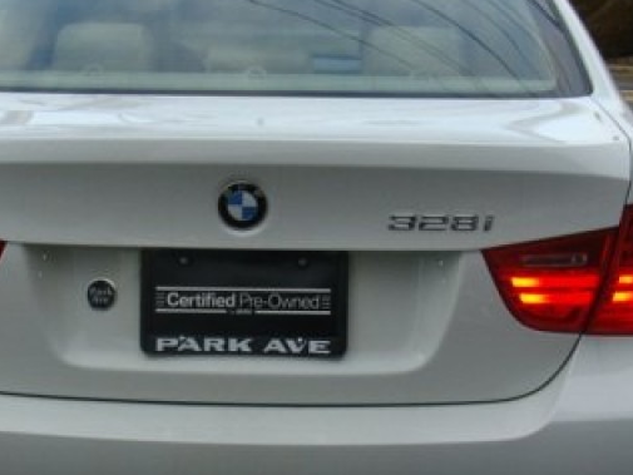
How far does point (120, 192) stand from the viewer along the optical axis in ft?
8.85

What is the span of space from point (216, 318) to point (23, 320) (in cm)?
39

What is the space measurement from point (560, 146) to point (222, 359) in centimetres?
81

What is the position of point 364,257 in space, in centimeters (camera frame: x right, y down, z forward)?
(9, 4, 276)

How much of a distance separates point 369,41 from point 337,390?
3.69 ft

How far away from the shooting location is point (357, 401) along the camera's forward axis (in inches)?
108

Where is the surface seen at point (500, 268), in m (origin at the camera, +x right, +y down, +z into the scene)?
(0.37, 0.06, 2.76)

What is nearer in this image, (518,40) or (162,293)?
(162,293)

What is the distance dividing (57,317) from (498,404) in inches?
35.6

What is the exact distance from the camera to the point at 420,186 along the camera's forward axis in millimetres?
2720

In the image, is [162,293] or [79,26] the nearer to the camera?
[162,293]

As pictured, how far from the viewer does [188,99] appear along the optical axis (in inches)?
121

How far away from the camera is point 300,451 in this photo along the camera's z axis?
2671mm

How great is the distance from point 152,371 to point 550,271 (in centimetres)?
82

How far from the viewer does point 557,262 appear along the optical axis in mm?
2785

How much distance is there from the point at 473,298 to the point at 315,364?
0.34 m

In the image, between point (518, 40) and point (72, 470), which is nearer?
point (72, 470)

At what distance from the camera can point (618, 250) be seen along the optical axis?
9.31ft

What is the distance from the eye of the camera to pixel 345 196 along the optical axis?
2.70m

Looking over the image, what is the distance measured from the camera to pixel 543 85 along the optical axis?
3.40 m

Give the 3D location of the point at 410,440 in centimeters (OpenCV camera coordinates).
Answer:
(18, 40, 270)
